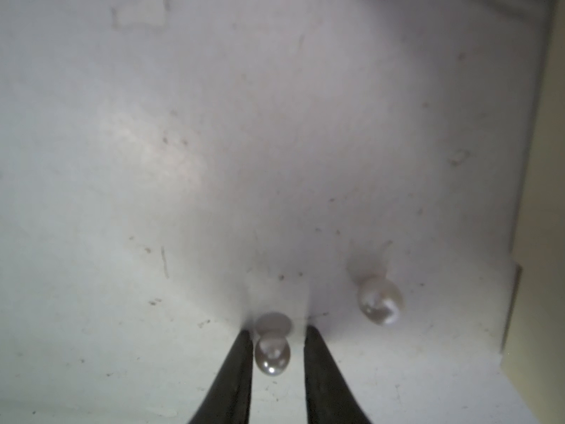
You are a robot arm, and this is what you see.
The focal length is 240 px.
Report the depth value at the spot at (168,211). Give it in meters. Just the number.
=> 0.066
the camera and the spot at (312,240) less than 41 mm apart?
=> no
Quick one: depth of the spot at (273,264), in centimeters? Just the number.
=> 7.8
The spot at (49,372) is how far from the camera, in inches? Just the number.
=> 4.1
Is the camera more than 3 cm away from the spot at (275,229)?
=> yes
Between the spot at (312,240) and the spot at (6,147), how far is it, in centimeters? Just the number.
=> 8.1
